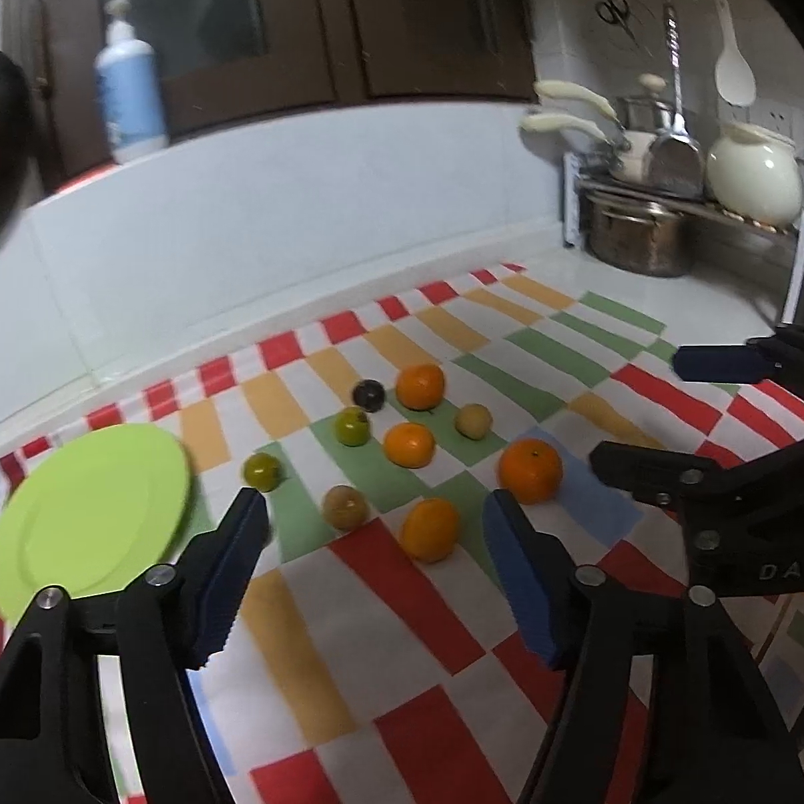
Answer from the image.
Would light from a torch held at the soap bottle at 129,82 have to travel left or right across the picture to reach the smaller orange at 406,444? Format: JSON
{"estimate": "right"}
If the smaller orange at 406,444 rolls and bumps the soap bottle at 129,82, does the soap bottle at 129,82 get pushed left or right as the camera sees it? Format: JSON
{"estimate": "left"}
